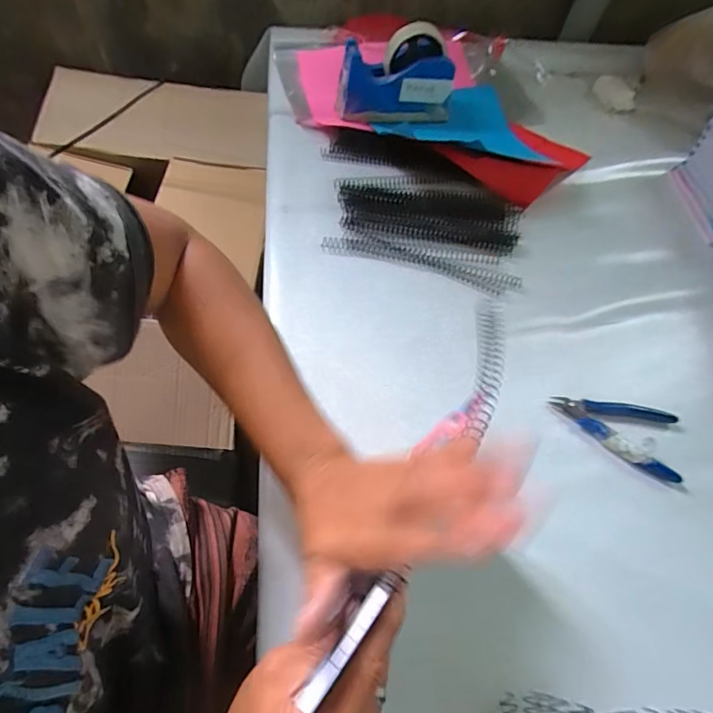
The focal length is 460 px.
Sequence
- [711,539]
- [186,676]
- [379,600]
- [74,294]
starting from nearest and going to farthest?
[379,600] < [74,294] < [186,676] < [711,539]

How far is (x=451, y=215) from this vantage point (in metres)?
0.603

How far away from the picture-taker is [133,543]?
10.02 inches

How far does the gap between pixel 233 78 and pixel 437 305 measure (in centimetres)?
76.5

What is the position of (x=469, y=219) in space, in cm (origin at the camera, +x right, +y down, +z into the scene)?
(14.2, -17.5, 59.9)

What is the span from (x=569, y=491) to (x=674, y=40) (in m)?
0.788

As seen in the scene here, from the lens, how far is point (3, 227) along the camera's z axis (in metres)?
0.190

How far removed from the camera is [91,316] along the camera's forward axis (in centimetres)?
25.1

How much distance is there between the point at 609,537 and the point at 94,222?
45.1 centimetres

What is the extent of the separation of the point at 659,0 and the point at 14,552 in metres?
1.300

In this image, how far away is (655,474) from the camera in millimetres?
433

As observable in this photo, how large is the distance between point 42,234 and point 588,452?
45.7 cm

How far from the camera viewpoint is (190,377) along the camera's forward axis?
625 mm

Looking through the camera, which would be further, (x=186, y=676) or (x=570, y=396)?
(x=570, y=396)

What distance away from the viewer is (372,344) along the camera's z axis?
0.479 meters

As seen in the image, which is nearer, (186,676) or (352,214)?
(186,676)

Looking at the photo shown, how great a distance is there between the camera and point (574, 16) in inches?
37.22

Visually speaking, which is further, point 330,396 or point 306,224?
point 306,224

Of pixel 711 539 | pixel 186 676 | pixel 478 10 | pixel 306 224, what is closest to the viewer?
pixel 186 676

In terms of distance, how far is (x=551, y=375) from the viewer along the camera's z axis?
0.476 meters

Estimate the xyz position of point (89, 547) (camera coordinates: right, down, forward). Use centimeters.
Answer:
(-13.5, 9.7, 21.9)

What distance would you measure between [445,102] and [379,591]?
27.48 inches

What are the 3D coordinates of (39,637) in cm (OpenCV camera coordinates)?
(-14.5, 12.8, 19.5)
